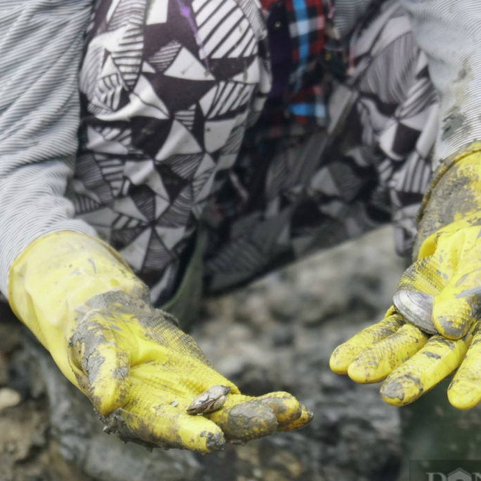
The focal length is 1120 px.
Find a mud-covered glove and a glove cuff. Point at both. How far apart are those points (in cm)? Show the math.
Mud-covered glove: at (134, 350), depth ≈ 83.7 cm
Glove cuff: at (64, 284), depth ≈ 86.6 cm
Offset in the image plane ≈ 7.5 cm
Depth offset = 86.6 - 83.7 = 2.9 cm
Total distance = √(offset in the image plane² + depth offset²) = √(7.5² + 2.9²) = 8.0 cm
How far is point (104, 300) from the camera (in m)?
0.855
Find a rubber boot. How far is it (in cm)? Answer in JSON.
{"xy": [478, 425], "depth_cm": 111.5}
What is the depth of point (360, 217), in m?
1.246
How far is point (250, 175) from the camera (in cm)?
118.5
